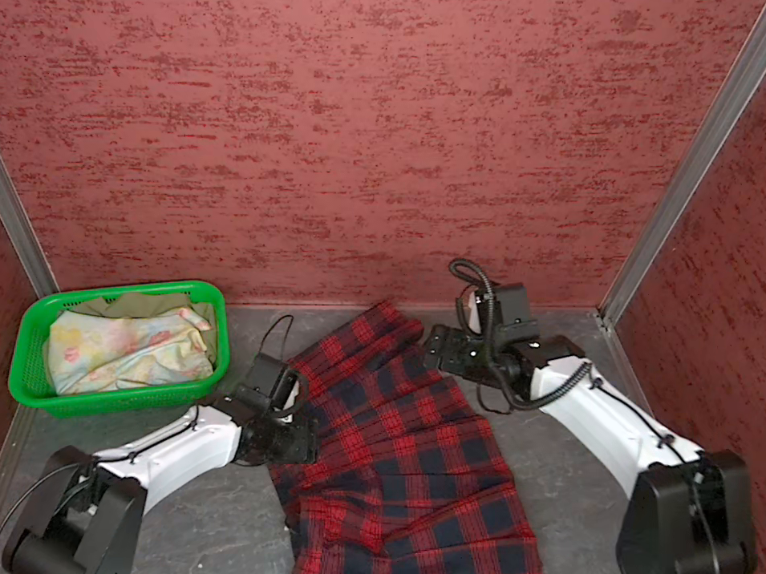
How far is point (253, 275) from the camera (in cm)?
121.4
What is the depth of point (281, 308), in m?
1.267
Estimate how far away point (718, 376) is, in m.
0.956
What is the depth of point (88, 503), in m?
0.534
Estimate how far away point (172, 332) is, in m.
1.082
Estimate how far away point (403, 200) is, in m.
1.063
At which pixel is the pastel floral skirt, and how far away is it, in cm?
(152, 345), 106.8 cm
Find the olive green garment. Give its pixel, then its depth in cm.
(127, 305), 113.2 cm
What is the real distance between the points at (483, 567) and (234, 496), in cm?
40.3
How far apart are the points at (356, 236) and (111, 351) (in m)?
0.514
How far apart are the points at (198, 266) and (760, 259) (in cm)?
96.0
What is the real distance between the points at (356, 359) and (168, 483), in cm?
57.5
